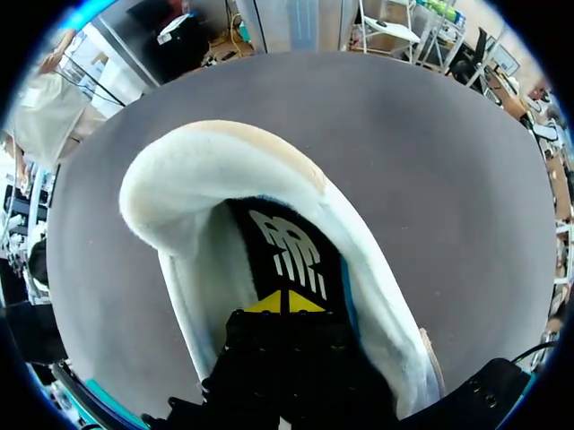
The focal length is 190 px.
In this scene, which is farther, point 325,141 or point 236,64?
point 236,64

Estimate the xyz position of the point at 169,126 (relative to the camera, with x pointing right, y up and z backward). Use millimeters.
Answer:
(-142, 113, -179)

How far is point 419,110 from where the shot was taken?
15.0cm

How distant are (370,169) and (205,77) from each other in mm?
241

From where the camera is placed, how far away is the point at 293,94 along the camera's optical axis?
6.53 inches

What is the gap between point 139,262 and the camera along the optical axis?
15.5 centimetres

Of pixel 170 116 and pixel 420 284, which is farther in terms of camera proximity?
pixel 170 116

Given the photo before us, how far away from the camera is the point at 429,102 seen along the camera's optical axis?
15.0cm

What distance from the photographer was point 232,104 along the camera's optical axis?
0.172 m

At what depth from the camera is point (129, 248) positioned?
0.523ft

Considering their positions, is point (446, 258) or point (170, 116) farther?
point (170, 116)

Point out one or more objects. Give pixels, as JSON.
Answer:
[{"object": "black insole", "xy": [291, 246]}]

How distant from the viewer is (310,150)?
0.501 ft

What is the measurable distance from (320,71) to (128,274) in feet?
1.062

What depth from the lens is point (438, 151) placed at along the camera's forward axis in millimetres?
140

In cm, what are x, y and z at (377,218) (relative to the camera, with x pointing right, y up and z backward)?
(7.2, 0.1, -13.8)

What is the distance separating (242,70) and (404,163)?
21.7 centimetres

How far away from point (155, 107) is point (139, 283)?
240 mm
